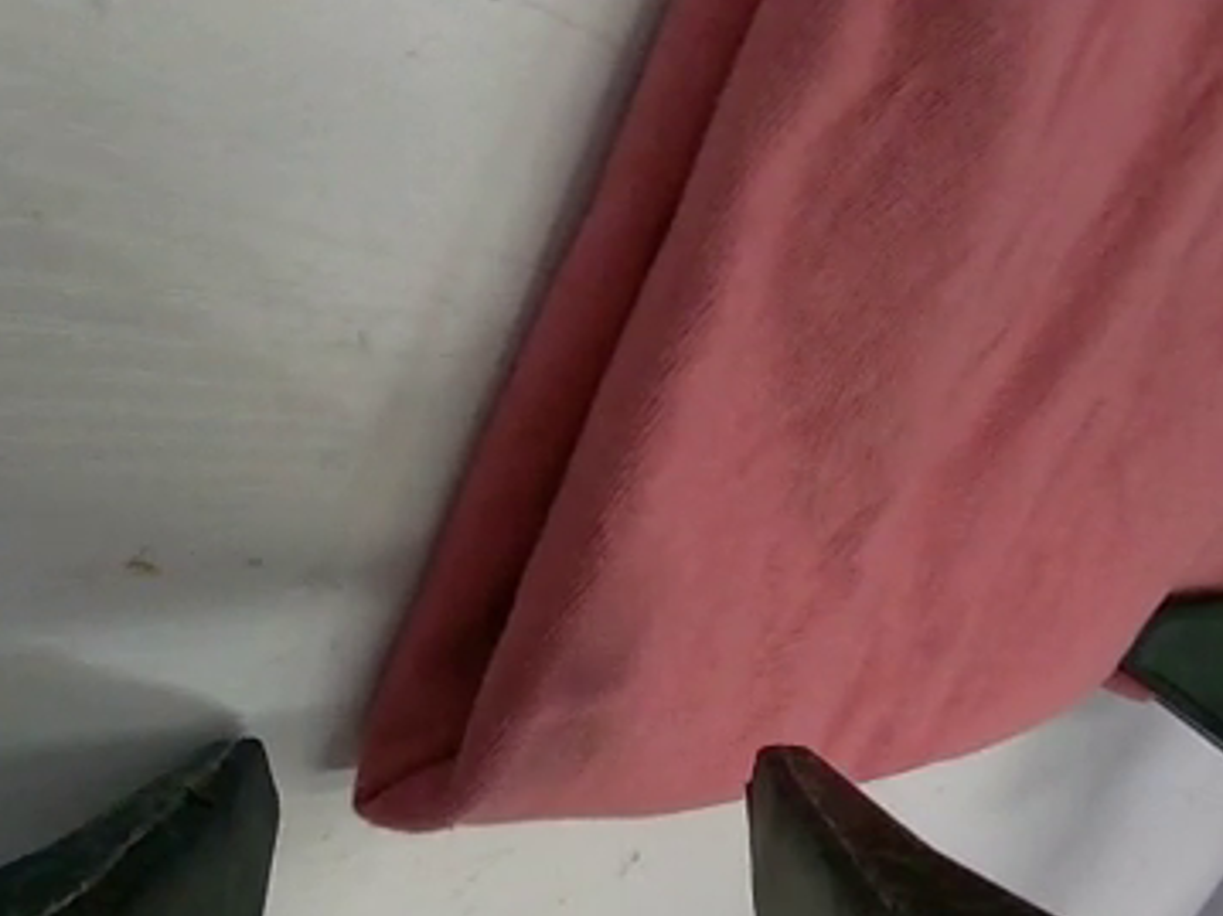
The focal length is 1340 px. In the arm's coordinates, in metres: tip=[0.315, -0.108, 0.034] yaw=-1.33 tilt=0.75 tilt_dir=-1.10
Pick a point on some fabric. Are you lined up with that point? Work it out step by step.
Fabric: at (1071, 148)
Where the gripper would land if it went straight down: (446, 725)
Offset right in the picture: about 0.105 m
Offset up in the picture: about 0.041 m
Picture right, in the arm's axes = (cos(yaw), sin(yaw)) = (cos(-1.33), sin(-1.33)) = (0.238, -0.971)
Picture up, in the arm's axes = (-sin(yaw), cos(yaw)) = (0.971, 0.238)
Move = offset right * picture right + offset up * picture up = 0.105 * (0.238, -0.971) + 0.041 * (0.971, 0.238) = (0.065, -0.092) m
Target = tip + move = (0.315, -0.108) + (0.065, -0.092) = (0.380, -0.200) m
Length of the move = sqrt(0.065^2 + (-0.092)^2) = 0.113 m
Lined up (within 0.02 m)? 0.113 >= 0.02, so no
